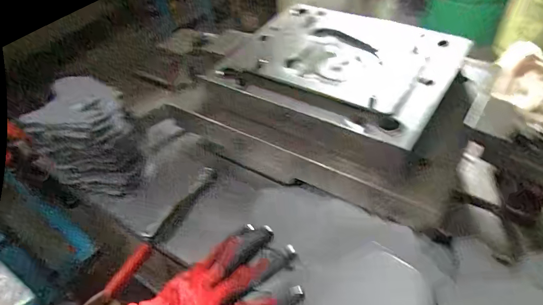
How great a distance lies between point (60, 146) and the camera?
0.659 metres

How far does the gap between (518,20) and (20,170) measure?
61.17 inches

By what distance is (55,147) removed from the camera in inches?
26.12

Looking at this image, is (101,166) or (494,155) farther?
(101,166)

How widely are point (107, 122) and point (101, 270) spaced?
0.388m

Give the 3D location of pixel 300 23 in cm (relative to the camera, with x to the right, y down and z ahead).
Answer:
(5.2, -23.4, 72.2)

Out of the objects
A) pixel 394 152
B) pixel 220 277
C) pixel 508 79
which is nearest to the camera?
pixel 220 277

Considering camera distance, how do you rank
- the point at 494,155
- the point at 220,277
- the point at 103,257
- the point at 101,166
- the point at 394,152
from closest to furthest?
1. the point at 220,277
2. the point at 394,152
3. the point at 494,155
4. the point at 101,166
5. the point at 103,257

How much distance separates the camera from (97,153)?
65.2 centimetres

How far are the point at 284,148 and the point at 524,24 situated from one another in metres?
1.244

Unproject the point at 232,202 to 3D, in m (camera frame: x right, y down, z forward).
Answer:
(-0.071, 0.091, 0.718)

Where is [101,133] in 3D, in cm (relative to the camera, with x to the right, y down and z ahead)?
(-27.5, -3.1, 64.5)

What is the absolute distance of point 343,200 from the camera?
55.5cm

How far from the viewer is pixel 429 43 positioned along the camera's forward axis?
633 mm

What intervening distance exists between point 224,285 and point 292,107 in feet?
0.882

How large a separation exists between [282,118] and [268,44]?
0.192 metres

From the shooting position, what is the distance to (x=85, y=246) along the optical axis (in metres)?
0.879

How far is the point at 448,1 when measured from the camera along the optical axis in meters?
2.089

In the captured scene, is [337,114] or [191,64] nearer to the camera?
[337,114]

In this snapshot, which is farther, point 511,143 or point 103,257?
point 103,257

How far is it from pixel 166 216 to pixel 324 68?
405 millimetres

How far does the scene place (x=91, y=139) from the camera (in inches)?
25.24

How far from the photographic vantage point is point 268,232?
1.232 ft
